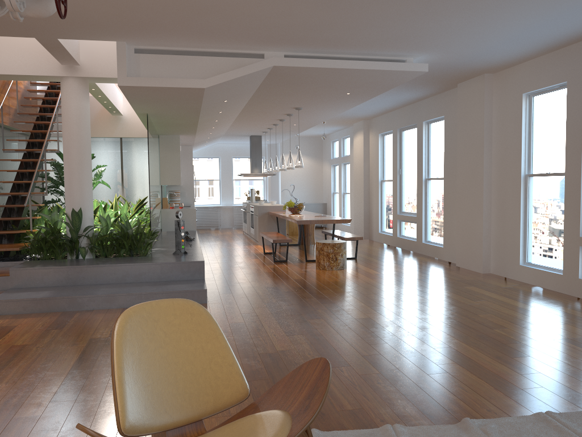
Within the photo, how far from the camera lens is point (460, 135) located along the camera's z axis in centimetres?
741

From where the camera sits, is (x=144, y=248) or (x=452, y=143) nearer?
(x=144, y=248)

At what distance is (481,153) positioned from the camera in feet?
22.6

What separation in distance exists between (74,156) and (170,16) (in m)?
2.57

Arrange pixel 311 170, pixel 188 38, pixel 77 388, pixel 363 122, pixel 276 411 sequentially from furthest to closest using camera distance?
pixel 311 170
pixel 363 122
pixel 188 38
pixel 77 388
pixel 276 411

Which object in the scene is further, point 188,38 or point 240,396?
point 188,38

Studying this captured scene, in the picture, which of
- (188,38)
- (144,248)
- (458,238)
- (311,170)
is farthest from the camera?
(311,170)

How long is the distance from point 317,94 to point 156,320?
5.54m

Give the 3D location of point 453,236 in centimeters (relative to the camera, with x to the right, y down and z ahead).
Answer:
(255, 28, 792)

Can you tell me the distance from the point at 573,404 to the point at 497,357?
784 millimetres

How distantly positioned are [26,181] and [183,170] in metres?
5.36

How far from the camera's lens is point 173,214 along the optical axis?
10021 mm

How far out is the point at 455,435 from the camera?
8.05ft

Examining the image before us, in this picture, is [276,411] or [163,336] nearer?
[276,411]

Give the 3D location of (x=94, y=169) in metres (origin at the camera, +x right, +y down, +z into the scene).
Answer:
(-3.64, -0.91, 9.34)

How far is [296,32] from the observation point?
4855mm

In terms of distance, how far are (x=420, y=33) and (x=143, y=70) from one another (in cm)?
285

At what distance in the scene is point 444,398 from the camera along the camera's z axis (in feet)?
9.50

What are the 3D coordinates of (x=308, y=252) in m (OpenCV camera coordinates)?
(0.33, 0.64, 9.32)

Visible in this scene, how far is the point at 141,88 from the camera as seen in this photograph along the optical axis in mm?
5280

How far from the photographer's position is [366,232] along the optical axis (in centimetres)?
1156

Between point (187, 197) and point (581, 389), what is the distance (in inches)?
415

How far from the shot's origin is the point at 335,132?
13863 millimetres
